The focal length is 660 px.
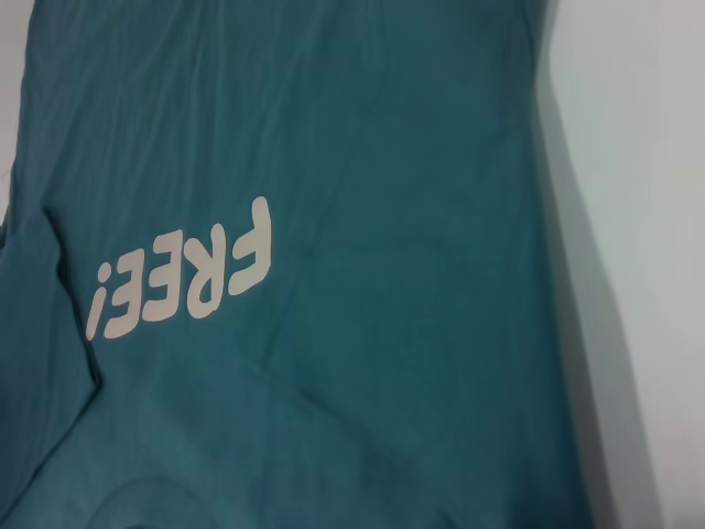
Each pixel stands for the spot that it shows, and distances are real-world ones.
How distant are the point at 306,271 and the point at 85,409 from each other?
0.20 metres

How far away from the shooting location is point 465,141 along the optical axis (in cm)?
26.4

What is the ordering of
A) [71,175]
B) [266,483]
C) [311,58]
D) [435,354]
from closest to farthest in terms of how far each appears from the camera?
1. [435,354]
2. [266,483]
3. [311,58]
4. [71,175]

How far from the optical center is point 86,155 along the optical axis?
50.3 centimetres

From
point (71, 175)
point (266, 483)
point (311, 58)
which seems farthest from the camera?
point (71, 175)

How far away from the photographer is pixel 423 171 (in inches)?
10.84

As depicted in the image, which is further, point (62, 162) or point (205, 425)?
point (62, 162)

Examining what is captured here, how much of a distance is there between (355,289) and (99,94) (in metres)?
0.33

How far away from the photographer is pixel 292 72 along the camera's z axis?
1.164ft

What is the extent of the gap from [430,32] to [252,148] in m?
0.12

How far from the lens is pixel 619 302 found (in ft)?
0.69

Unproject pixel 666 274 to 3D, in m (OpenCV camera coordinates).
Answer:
(0.093, 0.002, 0.203)

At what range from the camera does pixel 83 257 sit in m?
0.47

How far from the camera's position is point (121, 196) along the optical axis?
451 millimetres

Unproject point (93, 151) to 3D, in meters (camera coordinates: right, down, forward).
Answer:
(-0.197, -0.085, 0.498)

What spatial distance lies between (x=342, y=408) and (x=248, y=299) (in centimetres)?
8.7

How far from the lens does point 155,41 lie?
18.61 inches

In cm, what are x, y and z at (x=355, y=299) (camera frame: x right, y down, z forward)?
(-0.2, 1.4, 28.4)

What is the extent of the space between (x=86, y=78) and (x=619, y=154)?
1.480ft

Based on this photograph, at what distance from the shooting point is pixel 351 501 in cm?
25.9

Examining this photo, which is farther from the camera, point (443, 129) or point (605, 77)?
point (443, 129)

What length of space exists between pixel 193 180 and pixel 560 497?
0.28 m

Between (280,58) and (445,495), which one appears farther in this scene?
(280,58)
